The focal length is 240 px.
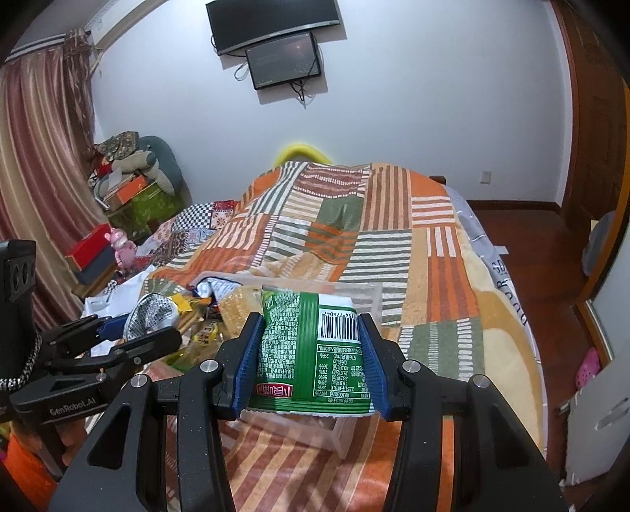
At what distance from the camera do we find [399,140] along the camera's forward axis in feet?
4.14

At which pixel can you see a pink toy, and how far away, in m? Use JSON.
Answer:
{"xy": [123, 243], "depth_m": 0.881}

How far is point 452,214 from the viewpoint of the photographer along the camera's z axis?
0.47 meters

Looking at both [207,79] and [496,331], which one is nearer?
[496,331]

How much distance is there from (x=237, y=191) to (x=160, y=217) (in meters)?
0.58

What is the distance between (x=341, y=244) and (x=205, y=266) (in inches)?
12.01

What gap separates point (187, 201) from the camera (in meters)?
1.72

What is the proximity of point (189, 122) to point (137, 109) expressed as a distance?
0.55m

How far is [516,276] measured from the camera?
92.9cm

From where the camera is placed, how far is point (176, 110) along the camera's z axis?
49.98 inches

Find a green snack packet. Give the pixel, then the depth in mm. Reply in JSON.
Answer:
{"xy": [315, 351], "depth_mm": 97}

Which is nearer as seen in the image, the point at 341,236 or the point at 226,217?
the point at 341,236

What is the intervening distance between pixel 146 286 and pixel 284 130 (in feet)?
4.09

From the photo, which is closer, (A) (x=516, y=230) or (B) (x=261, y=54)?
(B) (x=261, y=54)

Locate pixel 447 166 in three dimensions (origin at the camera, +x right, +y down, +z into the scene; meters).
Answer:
(0.902, -0.615, 1.300)

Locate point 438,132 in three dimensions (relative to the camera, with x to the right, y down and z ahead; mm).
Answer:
(798, -789, 1174)

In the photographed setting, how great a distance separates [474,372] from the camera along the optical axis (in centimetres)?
17.9

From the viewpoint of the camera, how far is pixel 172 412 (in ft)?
0.20

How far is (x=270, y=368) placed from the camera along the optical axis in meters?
0.09
